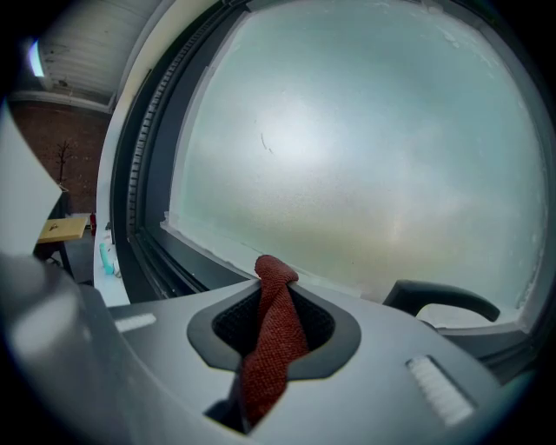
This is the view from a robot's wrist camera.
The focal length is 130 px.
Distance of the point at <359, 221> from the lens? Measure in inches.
4.0
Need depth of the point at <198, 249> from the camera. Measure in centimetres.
19.2
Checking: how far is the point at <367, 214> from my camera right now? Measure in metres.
0.099
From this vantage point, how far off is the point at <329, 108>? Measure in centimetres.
10.3
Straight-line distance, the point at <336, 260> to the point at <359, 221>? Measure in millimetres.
40
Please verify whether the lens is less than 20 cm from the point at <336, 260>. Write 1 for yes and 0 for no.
1
